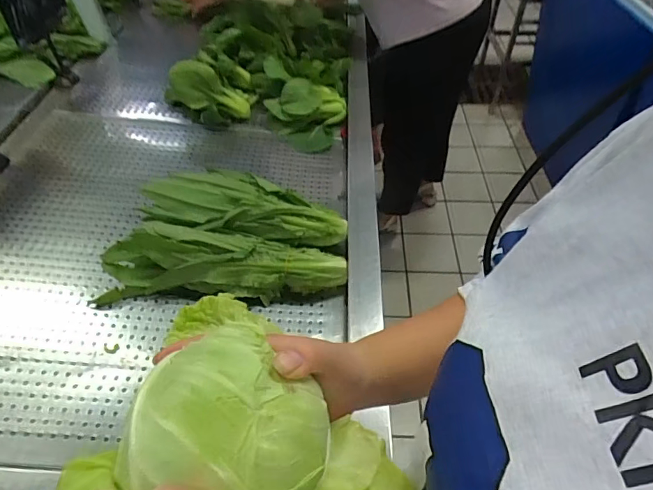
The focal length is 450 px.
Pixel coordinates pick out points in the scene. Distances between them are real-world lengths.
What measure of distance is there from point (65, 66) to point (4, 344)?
593 mm

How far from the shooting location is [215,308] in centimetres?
62.7

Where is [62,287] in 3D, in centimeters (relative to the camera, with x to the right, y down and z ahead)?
(-37.5, 6.1, 63.7)

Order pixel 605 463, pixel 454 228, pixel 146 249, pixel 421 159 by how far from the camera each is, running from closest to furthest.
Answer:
pixel 605 463 → pixel 146 249 → pixel 454 228 → pixel 421 159

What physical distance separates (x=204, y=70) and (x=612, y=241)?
771 mm

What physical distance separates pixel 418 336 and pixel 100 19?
98.0 cm

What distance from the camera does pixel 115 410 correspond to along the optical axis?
54.7cm

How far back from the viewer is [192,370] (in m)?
0.241

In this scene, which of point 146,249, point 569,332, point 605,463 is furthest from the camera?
point 146,249

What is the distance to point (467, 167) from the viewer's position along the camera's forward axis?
155.6cm

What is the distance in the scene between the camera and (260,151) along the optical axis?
85.5 cm

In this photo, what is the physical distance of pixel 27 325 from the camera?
0.598m

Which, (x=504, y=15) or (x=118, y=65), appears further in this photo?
(x=504, y=15)

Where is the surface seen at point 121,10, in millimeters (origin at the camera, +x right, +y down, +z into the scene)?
(-474, -543, 1039)

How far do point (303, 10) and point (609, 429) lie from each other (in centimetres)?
102.7

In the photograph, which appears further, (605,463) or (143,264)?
(143,264)

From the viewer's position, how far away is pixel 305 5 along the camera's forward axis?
1.001 metres

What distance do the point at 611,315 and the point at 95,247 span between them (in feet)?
2.229

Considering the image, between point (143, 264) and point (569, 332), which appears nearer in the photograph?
point (569, 332)

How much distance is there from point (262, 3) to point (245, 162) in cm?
35.6

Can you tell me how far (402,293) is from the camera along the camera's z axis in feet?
4.583

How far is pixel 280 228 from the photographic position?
0.680 m

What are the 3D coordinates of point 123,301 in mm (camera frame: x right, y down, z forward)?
(-287, 80, 635)
